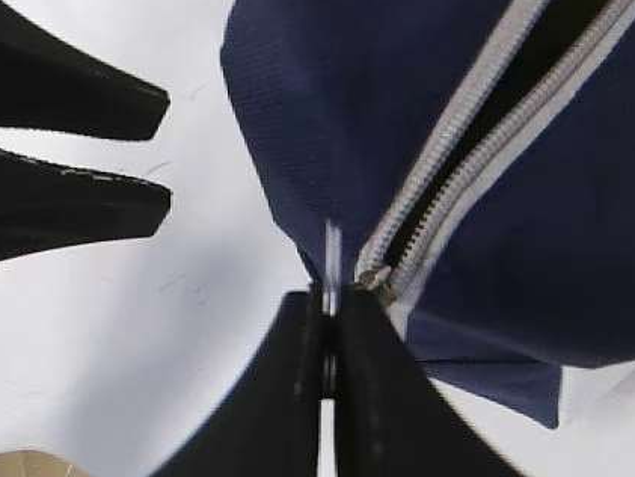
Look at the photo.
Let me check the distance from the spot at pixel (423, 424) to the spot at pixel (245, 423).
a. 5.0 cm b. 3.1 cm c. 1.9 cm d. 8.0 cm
c
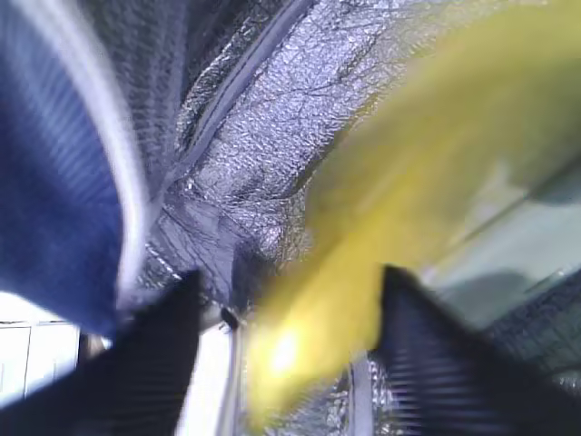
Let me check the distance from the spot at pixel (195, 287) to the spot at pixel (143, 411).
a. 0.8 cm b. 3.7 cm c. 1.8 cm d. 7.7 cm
b
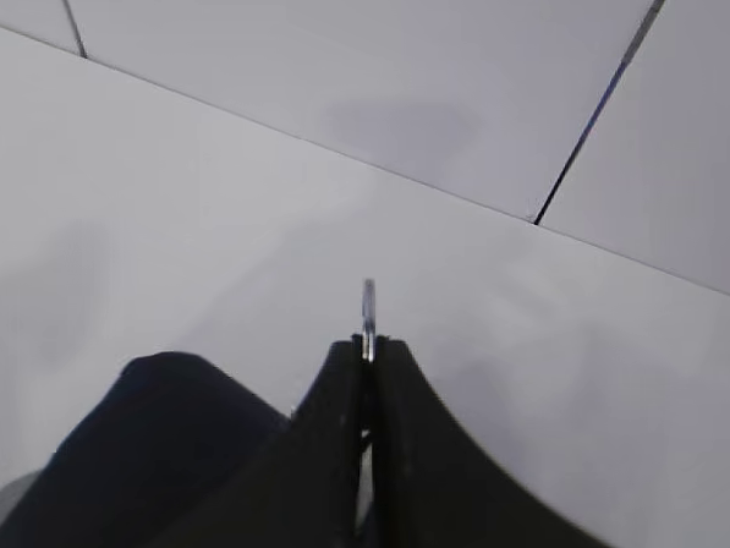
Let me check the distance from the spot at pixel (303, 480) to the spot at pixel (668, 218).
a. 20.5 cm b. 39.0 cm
b
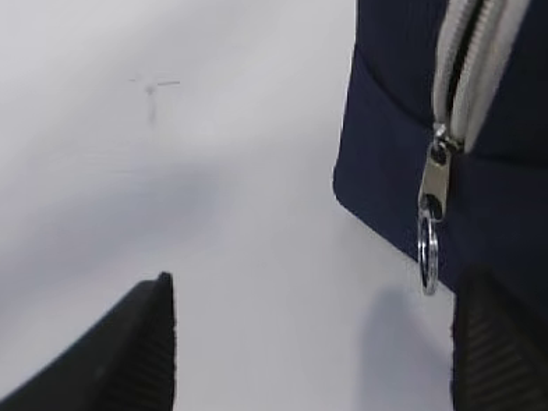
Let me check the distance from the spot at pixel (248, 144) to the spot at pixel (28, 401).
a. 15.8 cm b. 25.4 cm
b
